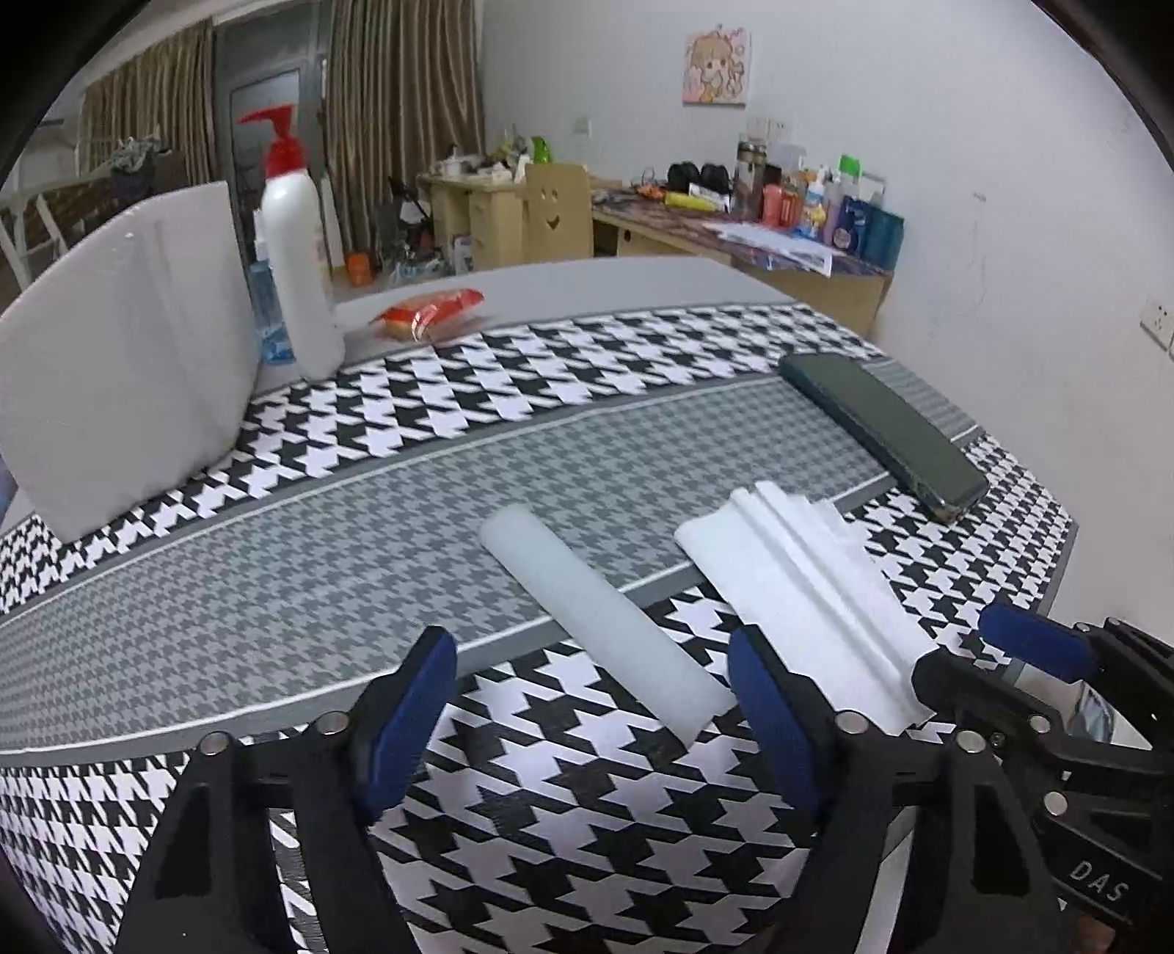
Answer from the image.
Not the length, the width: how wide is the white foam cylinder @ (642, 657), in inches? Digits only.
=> 0.9
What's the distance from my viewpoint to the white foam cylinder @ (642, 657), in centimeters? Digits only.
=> 13.5
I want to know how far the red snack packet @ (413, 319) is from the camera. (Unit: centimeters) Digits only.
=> 28.8
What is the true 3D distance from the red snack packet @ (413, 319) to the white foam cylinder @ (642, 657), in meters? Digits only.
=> 0.280
